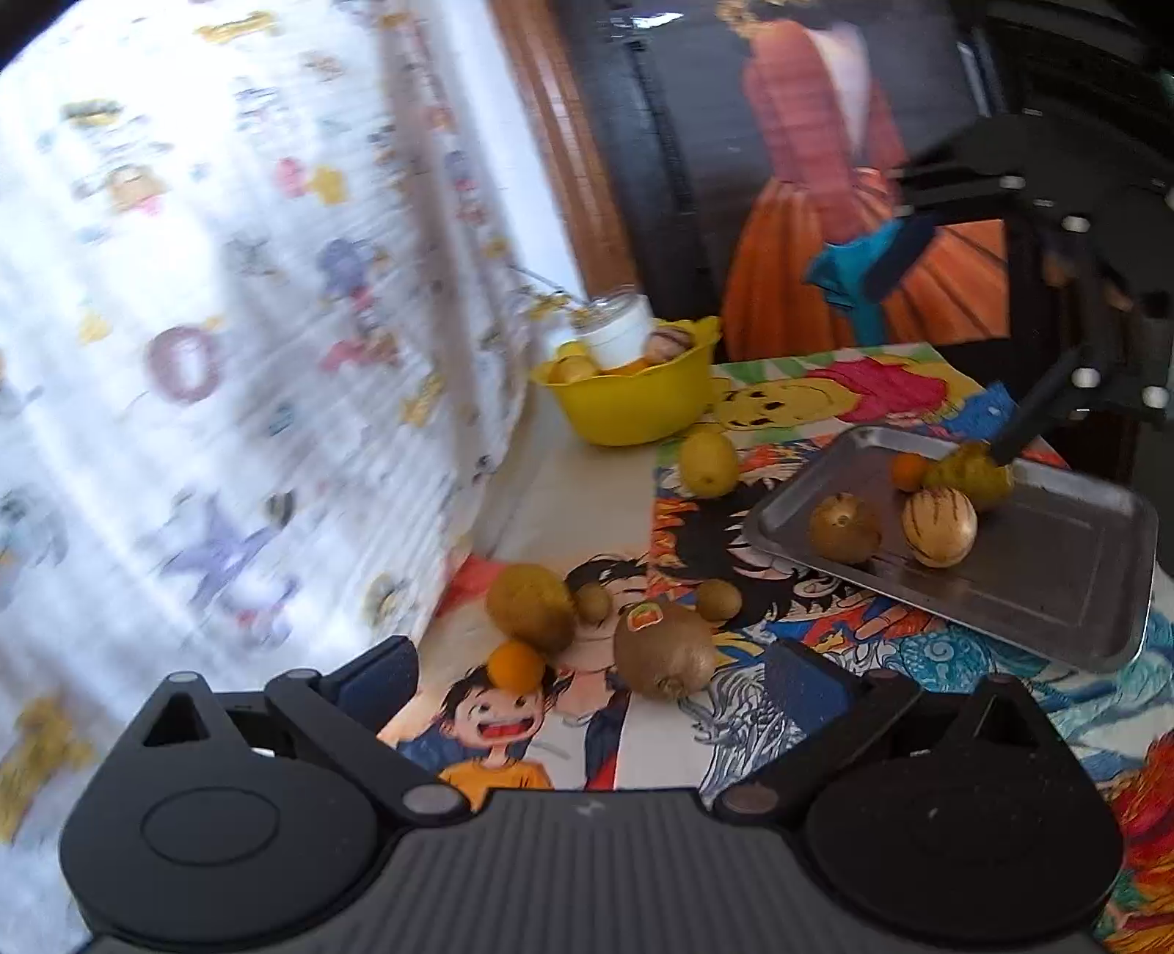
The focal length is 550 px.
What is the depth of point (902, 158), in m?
0.675
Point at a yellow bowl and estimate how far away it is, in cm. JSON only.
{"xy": [646, 405], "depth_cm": 53.3}
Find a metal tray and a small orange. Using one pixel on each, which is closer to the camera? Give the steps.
Metal tray: pixel (1057, 571), depth ≈ 25.4 cm
Small orange: pixel (515, 667), depth ≈ 31.5 cm
Comparison: 25.4 < 31.5
Closer: metal tray
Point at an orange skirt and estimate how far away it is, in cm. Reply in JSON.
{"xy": [952, 299], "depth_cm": 78.9}
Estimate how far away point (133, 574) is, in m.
0.138
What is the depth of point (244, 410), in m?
0.191
